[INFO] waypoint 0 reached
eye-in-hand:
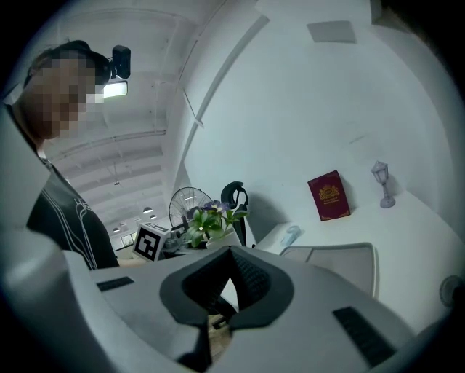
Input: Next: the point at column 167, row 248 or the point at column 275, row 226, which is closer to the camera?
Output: The point at column 167, row 248
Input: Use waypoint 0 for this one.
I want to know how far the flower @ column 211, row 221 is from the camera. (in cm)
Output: 19.4 centimeters
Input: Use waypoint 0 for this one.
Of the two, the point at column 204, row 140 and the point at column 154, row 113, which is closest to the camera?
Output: The point at column 204, row 140
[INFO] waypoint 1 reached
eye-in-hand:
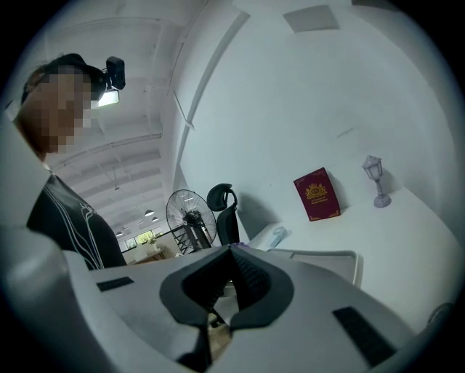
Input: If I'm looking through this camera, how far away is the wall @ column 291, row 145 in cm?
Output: 49.5 centimeters
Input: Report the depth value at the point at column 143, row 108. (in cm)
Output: 153.4 centimeters
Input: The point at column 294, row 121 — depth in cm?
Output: 43.9 centimeters
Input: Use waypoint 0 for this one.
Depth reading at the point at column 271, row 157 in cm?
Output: 66.7 centimeters
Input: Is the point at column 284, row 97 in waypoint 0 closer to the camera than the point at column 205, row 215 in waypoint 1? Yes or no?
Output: Yes
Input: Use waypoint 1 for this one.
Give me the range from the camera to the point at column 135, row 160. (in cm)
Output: 265.3 centimeters
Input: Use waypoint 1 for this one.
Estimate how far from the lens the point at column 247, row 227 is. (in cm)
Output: 95.6 centimeters
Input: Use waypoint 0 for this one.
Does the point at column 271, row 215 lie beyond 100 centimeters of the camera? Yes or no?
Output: No
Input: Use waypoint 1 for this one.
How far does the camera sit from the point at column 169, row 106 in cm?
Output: 145.3 centimeters
